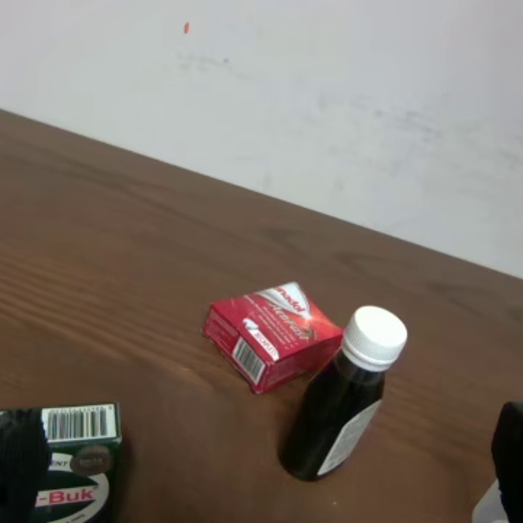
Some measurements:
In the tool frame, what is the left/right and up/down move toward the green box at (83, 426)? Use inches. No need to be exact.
Left: 3 in, down: 3 in.
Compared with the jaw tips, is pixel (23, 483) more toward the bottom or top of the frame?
Bottom.
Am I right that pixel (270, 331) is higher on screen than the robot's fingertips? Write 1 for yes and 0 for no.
1.
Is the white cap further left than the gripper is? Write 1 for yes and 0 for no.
0
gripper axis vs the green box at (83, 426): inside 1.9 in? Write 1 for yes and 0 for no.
0
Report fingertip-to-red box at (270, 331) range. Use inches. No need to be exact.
About 9 in.
